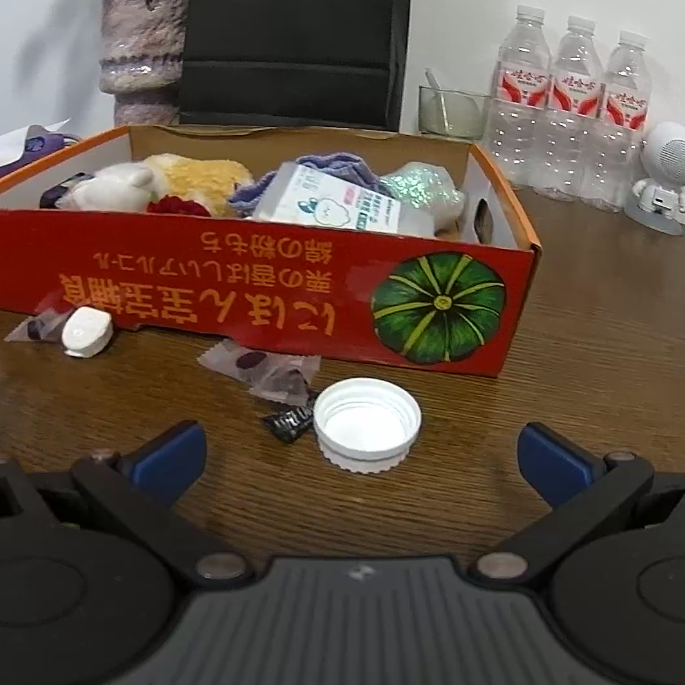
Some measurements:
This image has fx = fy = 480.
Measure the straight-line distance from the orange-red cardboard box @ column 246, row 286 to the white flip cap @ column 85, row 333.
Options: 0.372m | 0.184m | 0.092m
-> 0.092m
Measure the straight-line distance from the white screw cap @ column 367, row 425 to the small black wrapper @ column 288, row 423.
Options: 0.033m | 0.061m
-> 0.033m
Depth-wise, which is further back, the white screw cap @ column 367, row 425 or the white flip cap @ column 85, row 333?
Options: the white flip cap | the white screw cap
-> the white flip cap
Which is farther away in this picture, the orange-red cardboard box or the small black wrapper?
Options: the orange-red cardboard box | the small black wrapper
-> the orange-red cardboard box
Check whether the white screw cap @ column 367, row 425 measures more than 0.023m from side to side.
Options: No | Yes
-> Yes
